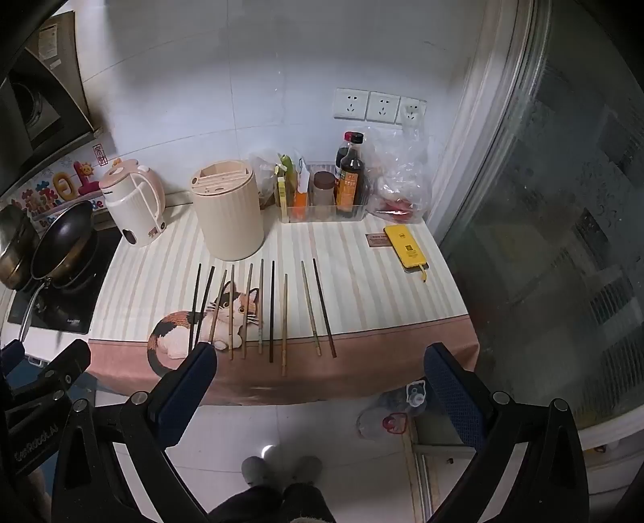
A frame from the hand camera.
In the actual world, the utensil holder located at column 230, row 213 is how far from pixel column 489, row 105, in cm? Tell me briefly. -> ~66.4 cm
